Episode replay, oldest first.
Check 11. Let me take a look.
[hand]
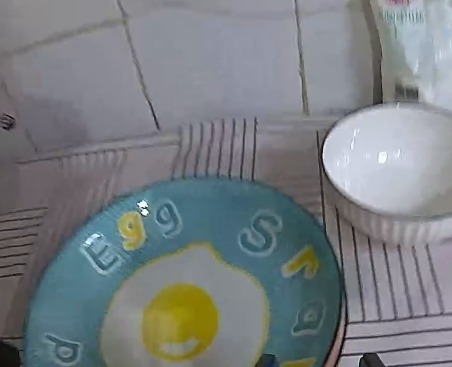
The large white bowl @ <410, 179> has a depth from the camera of 33 cm.
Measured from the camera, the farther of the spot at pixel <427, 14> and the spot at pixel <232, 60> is the spot at pixel <232, 60>.
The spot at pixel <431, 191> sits 33 cm from the camera.
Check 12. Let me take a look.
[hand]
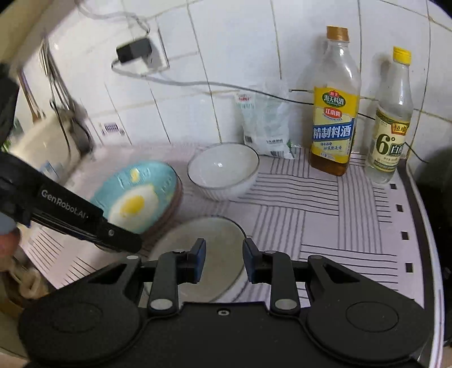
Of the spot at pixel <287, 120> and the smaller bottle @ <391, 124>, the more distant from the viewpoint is the spot at pixel <287, 120>.
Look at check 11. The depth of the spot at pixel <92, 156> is 47 cm.
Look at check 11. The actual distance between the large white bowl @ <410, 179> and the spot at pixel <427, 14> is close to 14 cm.
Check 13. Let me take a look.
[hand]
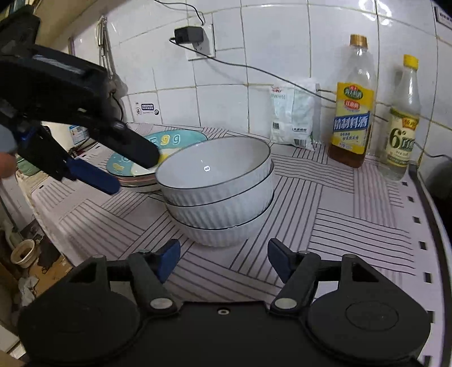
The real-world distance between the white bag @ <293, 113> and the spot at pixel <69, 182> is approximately 55 cm.
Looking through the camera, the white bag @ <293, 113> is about 40 cm away.
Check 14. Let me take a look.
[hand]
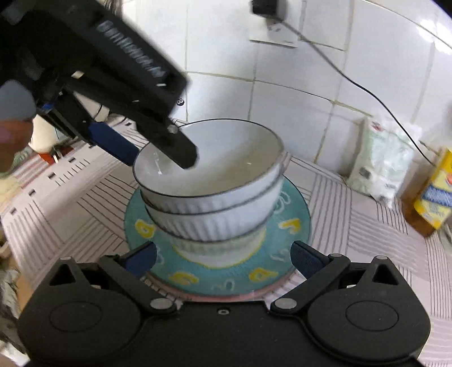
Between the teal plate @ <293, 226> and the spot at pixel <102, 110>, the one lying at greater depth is the spot at pixel <102, 110>.
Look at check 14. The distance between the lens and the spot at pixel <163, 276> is 16 cm.
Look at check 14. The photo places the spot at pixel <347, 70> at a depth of 25 cm.
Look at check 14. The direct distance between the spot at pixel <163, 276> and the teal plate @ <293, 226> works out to 14 cm.
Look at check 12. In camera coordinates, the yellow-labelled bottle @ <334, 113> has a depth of 28 cm.
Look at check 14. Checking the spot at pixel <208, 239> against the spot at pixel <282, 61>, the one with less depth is the spot at pixel <208, 239>.
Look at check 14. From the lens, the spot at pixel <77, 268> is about 7 cm away.
